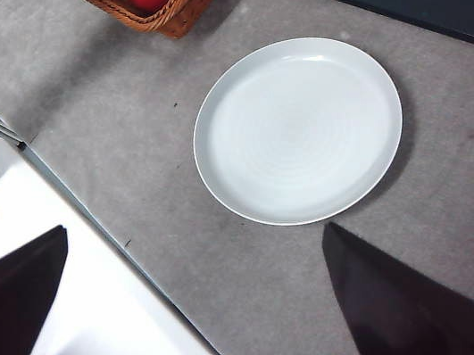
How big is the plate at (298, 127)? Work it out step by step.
Actual span ~ 18.3 cm
Edge pixels: (194, 132), (400, 132)
Span in pixels = 400 - 194 = 206 px
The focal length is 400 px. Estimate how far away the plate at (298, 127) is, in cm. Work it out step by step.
Depth = focal length * actual span / span in pixels = 400 * 18.3 / 206 = 35.5 cm
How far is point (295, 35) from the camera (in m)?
0.42
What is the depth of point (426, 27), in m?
0.36
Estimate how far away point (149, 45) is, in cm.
51.4
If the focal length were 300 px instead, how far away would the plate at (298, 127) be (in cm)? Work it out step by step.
Depth = focal length * actual span / span in pixels = 300 * 18.3 / 206 = 26.7 cm
